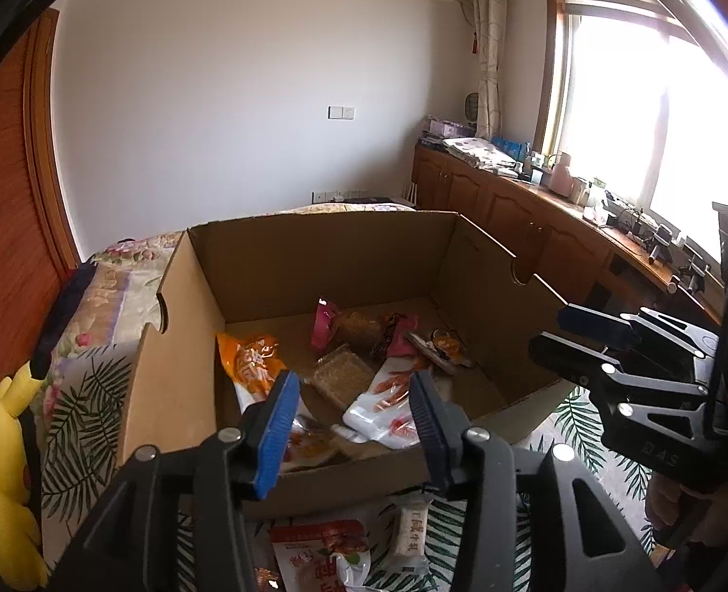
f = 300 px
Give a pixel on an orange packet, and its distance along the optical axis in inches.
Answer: column 249, row 362, 9.9in
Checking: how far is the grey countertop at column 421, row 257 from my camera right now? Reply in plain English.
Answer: I don't see the grey countertop anywhere in the frame.
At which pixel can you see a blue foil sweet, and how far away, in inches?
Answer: I can't find the blue foil sweet in this picture.
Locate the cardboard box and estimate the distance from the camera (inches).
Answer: column 319, row 260, 12.3in
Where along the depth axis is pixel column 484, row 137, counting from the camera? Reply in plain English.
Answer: In this image, the depth of pixel column 484, row 137 is roughly 65.3in.
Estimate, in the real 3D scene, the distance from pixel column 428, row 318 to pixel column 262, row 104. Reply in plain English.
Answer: The Euclidean distance from pixel column 428, row 318 to pixel column 262, row 104 measures 68.8in.
